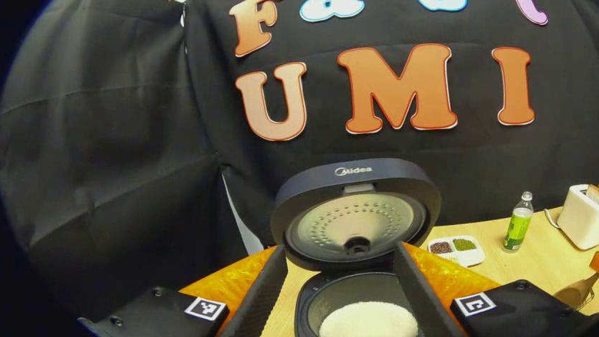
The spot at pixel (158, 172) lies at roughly 0.729 m from the camera.
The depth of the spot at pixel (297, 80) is 0.775 m.
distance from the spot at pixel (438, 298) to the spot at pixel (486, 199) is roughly 0.827 m
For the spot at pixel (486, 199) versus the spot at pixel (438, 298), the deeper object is the spot at pixel (486, 199).
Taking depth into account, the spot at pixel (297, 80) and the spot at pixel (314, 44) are 0.165 m apart.
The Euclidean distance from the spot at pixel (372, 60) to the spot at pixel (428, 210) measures 0.596 m.
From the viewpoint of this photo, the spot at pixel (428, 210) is 0.265 m away.
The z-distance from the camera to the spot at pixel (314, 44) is 0.700 m.
